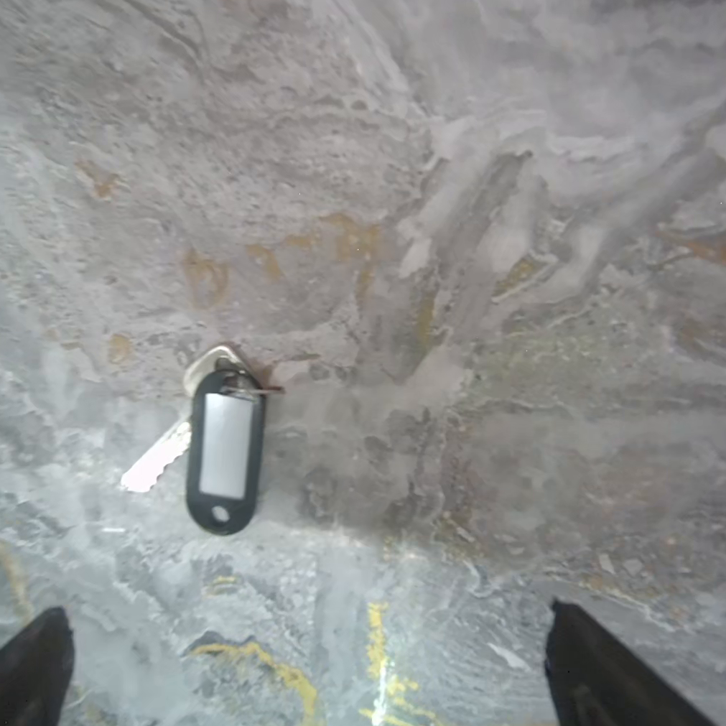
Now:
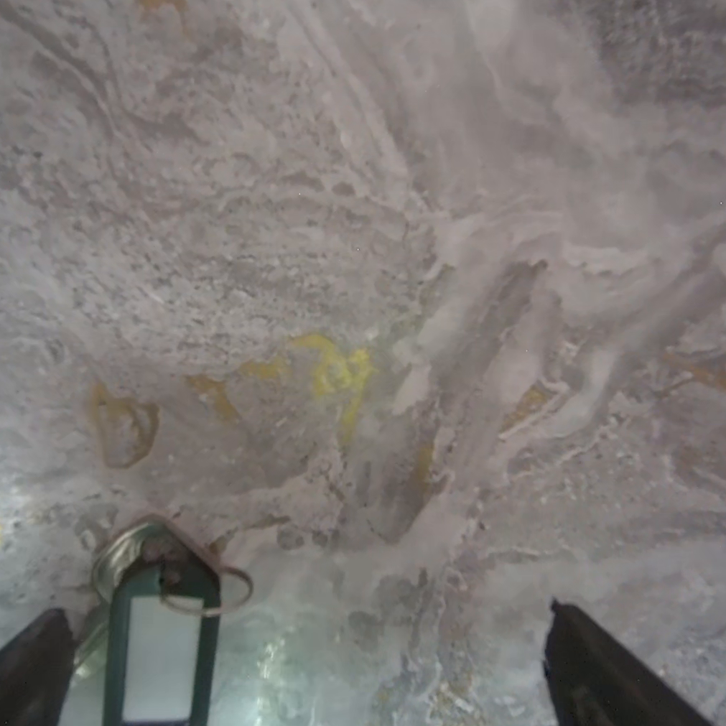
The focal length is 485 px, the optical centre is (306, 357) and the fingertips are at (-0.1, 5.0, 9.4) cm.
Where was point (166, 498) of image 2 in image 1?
[232, 333]
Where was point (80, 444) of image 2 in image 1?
[178, 290]
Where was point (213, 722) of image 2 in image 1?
[261, 508]
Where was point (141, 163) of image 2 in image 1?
[220, 99]
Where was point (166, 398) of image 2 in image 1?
[233, 260]
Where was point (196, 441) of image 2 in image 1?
[252, 293]
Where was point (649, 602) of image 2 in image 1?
[653, 467]
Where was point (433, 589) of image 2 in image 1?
[435, 426]
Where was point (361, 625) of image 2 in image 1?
[374, 449]
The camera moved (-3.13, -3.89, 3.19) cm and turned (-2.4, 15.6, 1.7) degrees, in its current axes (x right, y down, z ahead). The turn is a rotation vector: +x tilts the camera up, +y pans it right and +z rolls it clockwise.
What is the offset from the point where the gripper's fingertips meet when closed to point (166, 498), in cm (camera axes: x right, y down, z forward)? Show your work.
Match in image 1: (232, 333)
Lens distortion: small
Corrected for the turn = (232, 333) rotated by (2.4, -15.6, -1.7) degrees = (86, 314)
Disparity in y = 314 − 498 = -184 px
Pixels from centre = 314 − 357 = -43 px
Depth = (focal length × move down − pixels from centre × move ahead) / disparity = (485 × (-3.89) − (-43) × 3.19) / (-184) = (-1886.65 − (-137.17)) / (-184) = -1749.48 / (-184) = 9.5 cm
Right of the camera ≈ -2.7 cm
Down from the camera ≈ 2.6 cm
Offset = (right, down, depth) − fingertips = (-2.7, 2.6, 9.5) − (-0.1, 5.0, 9.4) = (-2.6, -2.4, 0.1) cm
Between the fingers? no
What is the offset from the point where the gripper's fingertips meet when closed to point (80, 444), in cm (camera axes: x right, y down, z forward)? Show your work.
Match in image 1: (178, 290)
Lens distortion: small
Corrected for the turn = (178, 290) rotated by (2.4, -15.6, -1.7) degrees = (17, 266)
Disparity in y = 266 − 444 = -178 px
Pixels from centre = 266 − 357 = -91 px
Depth = (focal length × move down − pixels from centre × move ahead) / disparity = (485 × (-3.89) − (-91) × 3.19) / (-178) = (-1886.65 − (-290.29)) / (-178) = -1596.36 / (-178) = 9.0 cm
Right of the camera = (x − centre x) × depth / focal length = (80 − 306) × 9.0 / 485 = -4.2 cm
Down from the camera = (y − centre y) × depth / focal length = (444 − 357) × 9.0 / 485 = 1.6 cm
Offset = (right, down, depth) − fingertips = (-4.2, 1.6, 9.0) − (-0.1, 5.0, 9.4) = (-4.1, -3.4, -0.4) cm
Between the fingers? no
